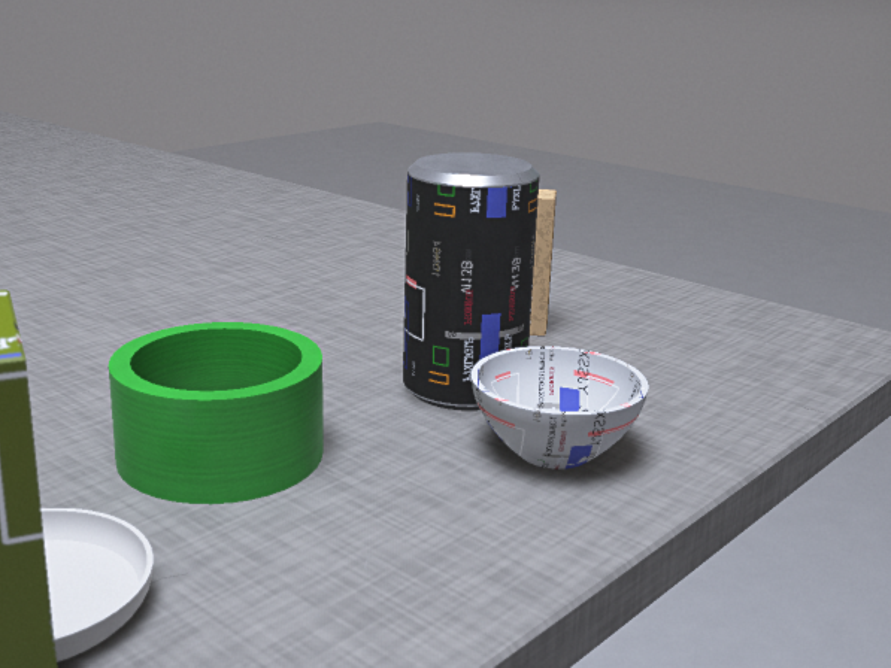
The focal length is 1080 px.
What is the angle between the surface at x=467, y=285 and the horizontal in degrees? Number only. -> 90
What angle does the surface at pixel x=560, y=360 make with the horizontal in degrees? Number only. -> 78
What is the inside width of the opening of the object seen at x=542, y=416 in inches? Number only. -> 2.9
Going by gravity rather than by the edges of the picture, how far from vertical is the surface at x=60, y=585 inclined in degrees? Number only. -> 90
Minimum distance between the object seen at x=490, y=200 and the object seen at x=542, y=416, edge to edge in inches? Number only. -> 0.4
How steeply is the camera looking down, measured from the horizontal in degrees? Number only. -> 20
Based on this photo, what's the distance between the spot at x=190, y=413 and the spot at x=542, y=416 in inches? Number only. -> 5.8
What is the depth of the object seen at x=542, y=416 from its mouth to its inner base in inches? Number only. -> 1.3
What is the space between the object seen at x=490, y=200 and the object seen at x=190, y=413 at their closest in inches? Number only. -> 2.5
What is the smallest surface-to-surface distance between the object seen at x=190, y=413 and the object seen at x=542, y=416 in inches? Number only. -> 2.7
